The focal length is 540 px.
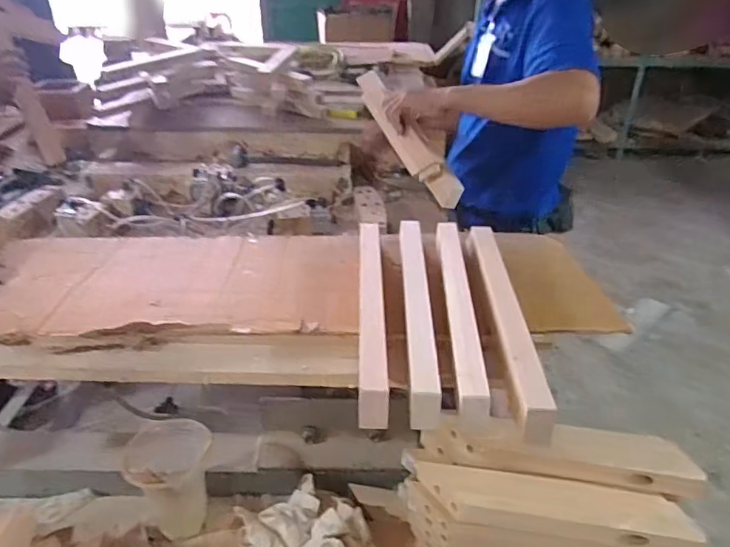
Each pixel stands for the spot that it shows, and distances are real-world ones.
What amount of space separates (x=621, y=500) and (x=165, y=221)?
1.152 metres

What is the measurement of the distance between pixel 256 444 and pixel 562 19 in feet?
3.030

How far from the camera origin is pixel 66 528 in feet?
2.443

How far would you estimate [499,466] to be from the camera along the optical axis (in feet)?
2.139

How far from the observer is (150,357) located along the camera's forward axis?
683mm

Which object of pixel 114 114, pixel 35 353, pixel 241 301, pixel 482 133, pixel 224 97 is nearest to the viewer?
pixel 35 353

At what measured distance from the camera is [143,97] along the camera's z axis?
5.738ft

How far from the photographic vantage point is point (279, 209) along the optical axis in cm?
136.5

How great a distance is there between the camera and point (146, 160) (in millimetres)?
1667

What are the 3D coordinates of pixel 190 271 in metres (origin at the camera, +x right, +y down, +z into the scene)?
(-0.276, -0.004, 0.852)

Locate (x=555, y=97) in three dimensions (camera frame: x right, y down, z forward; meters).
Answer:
(0.315, -0.292, 0.907)

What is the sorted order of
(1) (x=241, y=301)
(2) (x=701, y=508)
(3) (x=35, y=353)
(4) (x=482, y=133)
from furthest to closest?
(2) (x=701, y=508) > (4) (x=482, y=133) > (1) (x=241, y=301) > (3) (x=35, y=353)

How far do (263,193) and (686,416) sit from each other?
1646 millimetres

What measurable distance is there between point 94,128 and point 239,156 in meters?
0.543

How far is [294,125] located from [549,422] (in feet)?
4.804

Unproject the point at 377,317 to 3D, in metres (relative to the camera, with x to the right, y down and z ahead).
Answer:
(0.015, 0.053, 0.659)

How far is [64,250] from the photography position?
92.2 centimetres

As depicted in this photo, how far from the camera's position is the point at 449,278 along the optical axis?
29.49 inches

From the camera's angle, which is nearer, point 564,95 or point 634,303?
point 564,95

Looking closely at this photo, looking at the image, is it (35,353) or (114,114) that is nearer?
(35,353)

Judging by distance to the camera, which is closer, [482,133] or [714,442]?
[482,133]

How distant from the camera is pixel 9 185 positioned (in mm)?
1503

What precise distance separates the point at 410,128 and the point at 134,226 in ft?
2.390
